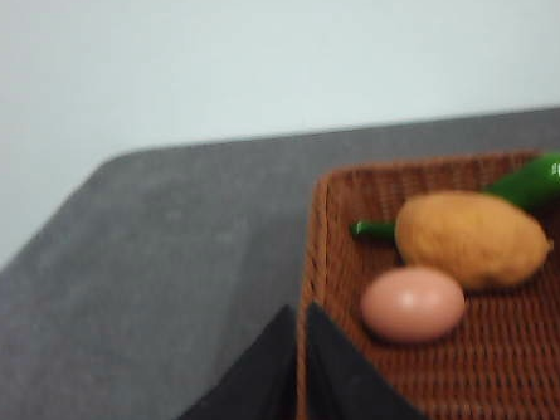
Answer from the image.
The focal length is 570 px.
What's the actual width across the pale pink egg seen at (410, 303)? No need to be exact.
0.06 m
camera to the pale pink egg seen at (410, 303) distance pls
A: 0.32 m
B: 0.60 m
A
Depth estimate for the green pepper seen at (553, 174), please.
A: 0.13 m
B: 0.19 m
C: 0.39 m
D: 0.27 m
C
